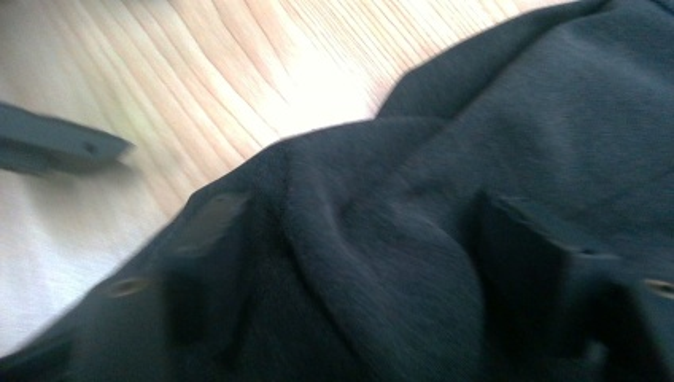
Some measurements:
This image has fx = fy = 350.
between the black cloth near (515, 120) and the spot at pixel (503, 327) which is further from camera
Looks like the black cloth near (515, 120).
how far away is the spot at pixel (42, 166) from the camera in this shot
The spot at pixel (42, 166) sits about 10.0 cm away.
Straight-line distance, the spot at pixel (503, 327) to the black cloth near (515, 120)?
I'd say 6.3 cm.
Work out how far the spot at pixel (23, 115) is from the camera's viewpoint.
It's 9.1 cm away.
